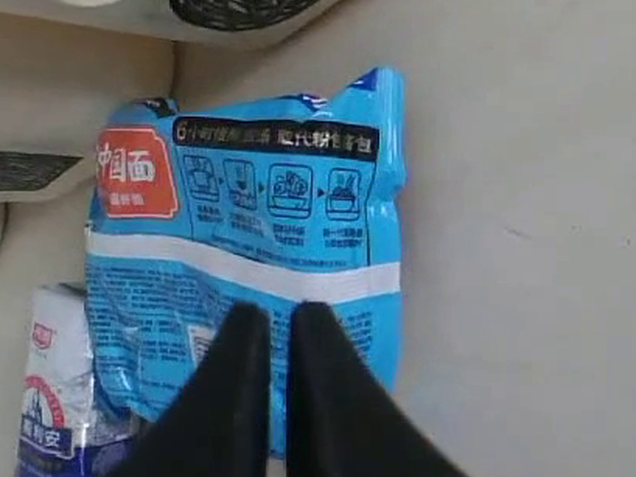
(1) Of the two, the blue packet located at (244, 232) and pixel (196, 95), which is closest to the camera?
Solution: the blue packet located at (244, 232)
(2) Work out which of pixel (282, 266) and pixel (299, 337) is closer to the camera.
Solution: pixel (299, 337)
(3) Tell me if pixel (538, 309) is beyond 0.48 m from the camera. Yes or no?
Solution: no
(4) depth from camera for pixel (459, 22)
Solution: roughly 0.269 m
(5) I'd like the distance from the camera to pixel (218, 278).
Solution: roughly 0.277 m
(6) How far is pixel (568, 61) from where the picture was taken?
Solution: roughly 0.242 m
